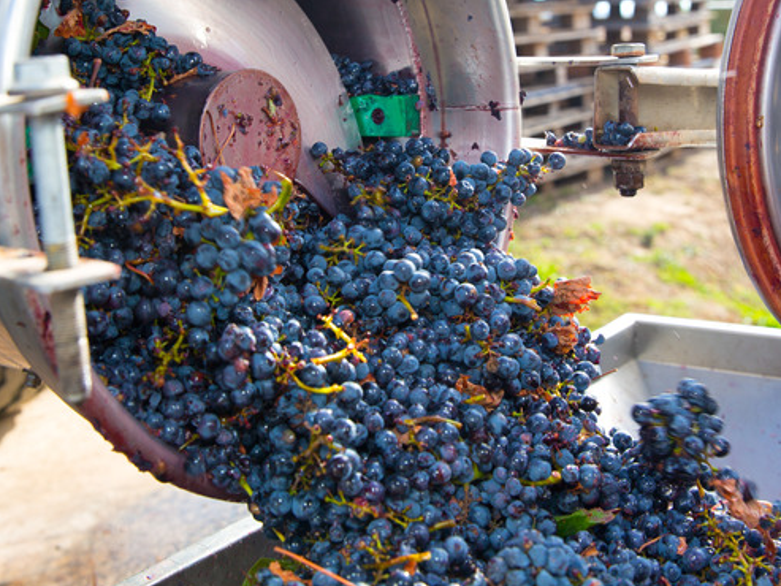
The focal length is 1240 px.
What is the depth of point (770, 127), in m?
1.06
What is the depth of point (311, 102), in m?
1.15
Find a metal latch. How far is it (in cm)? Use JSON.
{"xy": [51, 198], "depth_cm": 83.8}
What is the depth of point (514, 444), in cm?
101.7
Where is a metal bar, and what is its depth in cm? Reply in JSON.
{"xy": [583, 60], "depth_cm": 129.6}
